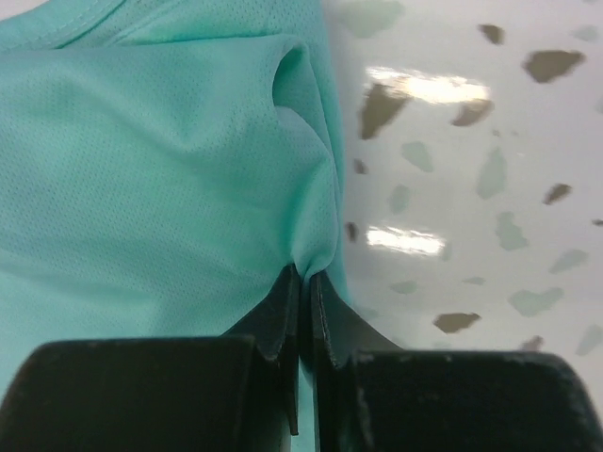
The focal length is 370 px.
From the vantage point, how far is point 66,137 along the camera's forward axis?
0.132 m

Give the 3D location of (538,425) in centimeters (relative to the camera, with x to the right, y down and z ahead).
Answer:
(1.8, 1.5, 2.9)

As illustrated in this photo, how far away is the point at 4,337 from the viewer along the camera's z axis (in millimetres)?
165

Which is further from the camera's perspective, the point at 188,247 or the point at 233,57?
the point at 188,247

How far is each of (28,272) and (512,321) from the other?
20.7 centimetres

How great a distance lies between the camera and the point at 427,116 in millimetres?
133

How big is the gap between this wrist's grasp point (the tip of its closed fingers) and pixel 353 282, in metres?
0.023

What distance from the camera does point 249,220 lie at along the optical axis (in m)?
0.142

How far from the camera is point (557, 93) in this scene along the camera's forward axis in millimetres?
130

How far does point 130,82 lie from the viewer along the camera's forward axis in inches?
4.83

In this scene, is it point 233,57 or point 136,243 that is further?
point 136,243

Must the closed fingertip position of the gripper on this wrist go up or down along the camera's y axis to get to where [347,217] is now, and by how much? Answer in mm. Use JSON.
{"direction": "up", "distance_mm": 24}

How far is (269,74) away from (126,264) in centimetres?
9.2

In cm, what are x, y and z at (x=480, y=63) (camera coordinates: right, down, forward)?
(5.9, -5.8, 12.7)

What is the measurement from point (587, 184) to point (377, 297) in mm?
93

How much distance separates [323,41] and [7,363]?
0.198m

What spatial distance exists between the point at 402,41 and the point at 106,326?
0.536 ft

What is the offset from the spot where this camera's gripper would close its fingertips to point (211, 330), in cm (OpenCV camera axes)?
(-4.1, 2.5, 1.2)

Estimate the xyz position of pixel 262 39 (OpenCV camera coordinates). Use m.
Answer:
(-0.015, -0.063, 0.121)

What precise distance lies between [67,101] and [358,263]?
0.123 meters

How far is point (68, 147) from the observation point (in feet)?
0.435

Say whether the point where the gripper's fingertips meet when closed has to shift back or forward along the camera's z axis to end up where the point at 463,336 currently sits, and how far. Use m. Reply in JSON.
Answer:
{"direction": "forward", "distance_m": 0.019}

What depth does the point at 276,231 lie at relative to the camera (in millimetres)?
143

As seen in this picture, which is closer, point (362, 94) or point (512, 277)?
point (362, 94)

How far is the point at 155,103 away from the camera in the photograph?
0.409 ft
